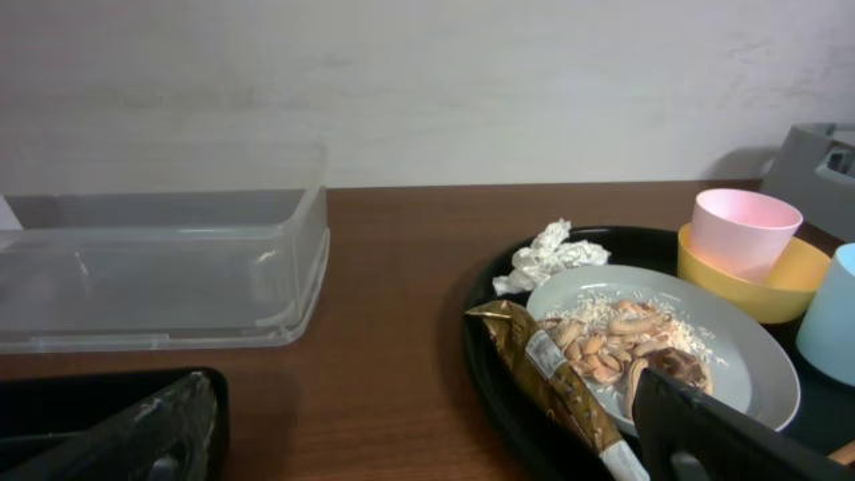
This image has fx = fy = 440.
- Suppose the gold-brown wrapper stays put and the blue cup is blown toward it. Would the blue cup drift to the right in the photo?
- no
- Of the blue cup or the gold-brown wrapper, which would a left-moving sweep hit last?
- the gold-brown wrapper
